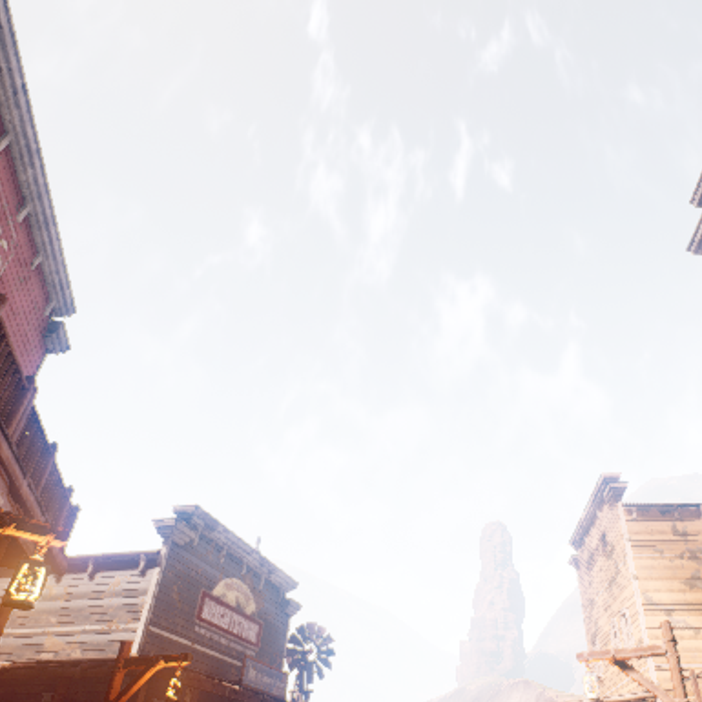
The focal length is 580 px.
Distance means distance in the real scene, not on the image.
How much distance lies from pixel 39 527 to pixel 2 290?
11.3 meters

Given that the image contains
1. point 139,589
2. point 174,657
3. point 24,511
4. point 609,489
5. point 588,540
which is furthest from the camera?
point 588,540

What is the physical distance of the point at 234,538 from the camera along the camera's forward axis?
74.5ft

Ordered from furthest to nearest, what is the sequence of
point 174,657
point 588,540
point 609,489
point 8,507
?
point 588,540, point 609,489, point 174,657, point 8,507

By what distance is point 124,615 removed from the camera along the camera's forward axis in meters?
18.5

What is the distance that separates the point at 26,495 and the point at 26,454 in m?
0.62

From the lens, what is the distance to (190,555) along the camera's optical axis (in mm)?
20602

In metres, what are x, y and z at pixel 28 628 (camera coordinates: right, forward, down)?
(-9.48, 19.27, 8.40)

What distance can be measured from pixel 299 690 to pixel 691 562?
19.5 m

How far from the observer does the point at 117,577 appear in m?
19.4

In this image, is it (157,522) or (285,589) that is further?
(285,589)

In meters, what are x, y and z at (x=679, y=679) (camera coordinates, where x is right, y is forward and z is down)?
(5.12, 8.33, 5.10)

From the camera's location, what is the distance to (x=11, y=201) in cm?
1474

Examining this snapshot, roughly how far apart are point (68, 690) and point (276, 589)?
966 centimetres

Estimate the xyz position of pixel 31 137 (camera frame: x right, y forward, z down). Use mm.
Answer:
(-6906, 14292, -4750)

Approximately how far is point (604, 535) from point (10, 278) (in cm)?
2484

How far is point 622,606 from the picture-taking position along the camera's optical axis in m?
23.0

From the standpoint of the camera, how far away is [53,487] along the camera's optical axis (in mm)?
11478

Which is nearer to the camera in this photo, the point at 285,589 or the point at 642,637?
the point at 642,637

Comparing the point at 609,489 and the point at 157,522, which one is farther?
the point at 609,489

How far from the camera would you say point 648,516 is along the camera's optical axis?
23060 mm

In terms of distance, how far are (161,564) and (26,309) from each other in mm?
8464

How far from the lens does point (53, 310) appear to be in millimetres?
18602
